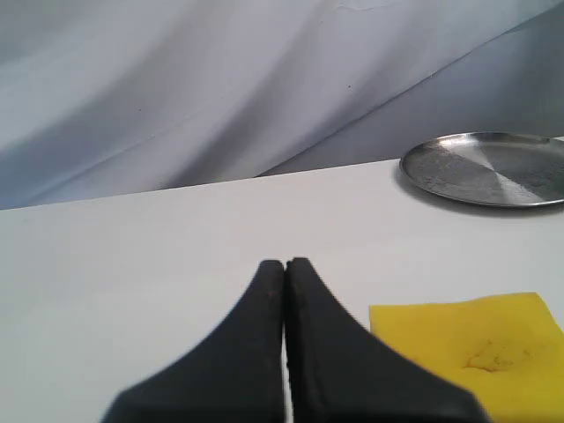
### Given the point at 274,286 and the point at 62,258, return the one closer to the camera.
Looking at the point at 274,286 and the point at 62,258, what sits nearer the lens is the point at 274,286.

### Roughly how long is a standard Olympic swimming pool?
An Olympic swimming pool is 50 metres long.

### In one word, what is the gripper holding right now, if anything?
Nothing

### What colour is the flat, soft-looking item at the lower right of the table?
Yellow

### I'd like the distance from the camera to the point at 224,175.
The point at 224,175 sits 77.1 centimetres from the camera.

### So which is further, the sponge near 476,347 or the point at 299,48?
As for the sponge near 476,347 and the point at 299,48, the farther away is the point at 299,48.

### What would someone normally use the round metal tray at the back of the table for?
Holding or serving things

